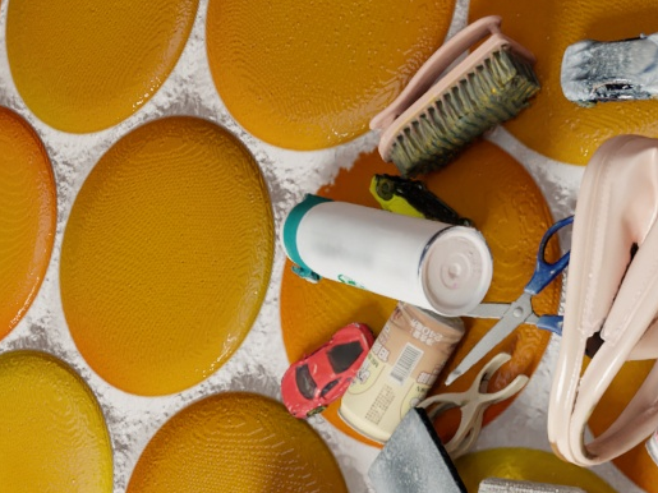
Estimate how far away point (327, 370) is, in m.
0.987
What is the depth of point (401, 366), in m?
0.921
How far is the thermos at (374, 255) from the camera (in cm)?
93.1
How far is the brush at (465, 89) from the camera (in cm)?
94.4
